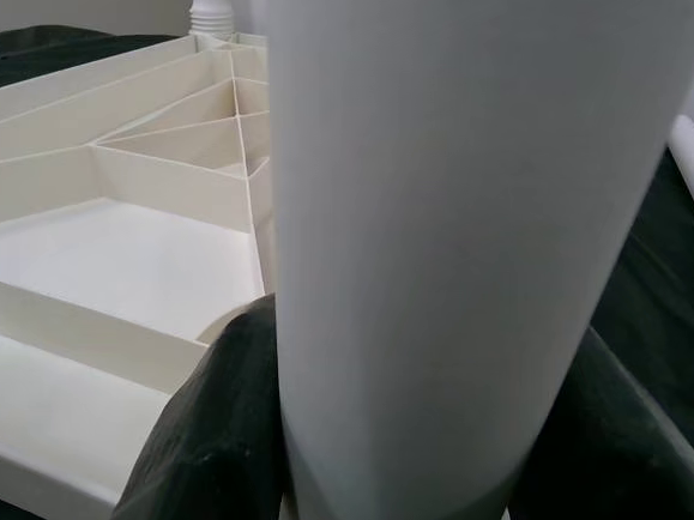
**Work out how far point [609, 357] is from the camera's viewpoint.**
62mm

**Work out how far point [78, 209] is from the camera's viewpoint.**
250mm

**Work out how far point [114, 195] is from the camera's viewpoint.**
255mm

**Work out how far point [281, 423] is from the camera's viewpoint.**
62mm

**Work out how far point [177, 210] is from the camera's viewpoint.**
245mm

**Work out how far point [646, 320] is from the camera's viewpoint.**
221mm

